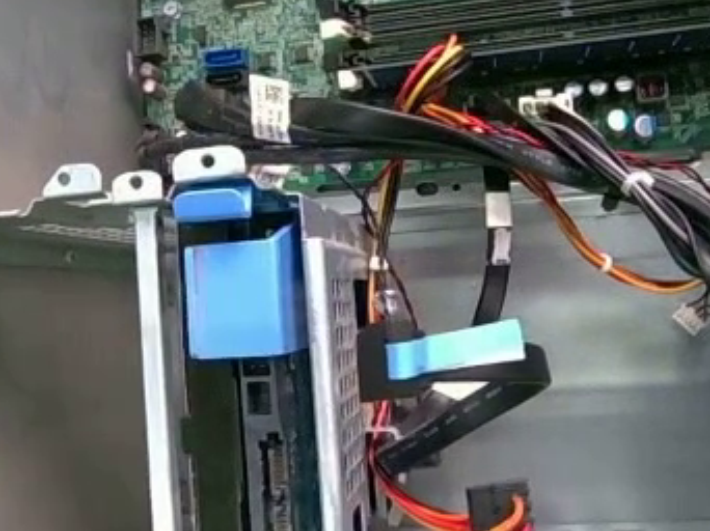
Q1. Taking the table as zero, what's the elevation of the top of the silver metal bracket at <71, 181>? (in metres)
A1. Its top is 0.159 meters up.

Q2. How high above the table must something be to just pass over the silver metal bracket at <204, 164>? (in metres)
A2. It reaches 0.158 meters.

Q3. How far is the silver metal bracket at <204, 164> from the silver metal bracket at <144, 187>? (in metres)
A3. About 0.015 meters apart.

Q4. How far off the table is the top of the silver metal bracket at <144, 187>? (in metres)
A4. Its top is 0.158 meters up.

